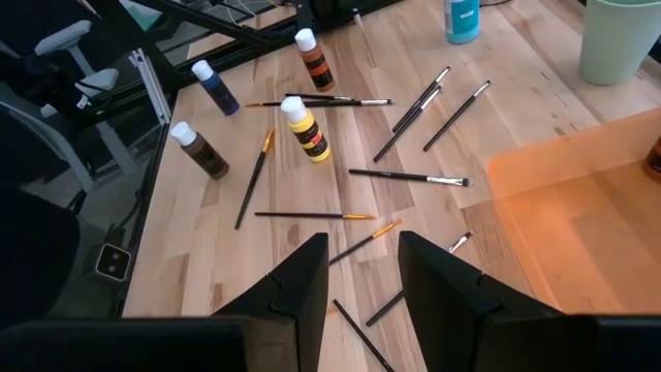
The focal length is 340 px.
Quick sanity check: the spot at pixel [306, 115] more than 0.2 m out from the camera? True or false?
true
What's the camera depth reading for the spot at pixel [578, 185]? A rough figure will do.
around 0.34 m
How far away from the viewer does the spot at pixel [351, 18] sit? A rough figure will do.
around 0.65 m
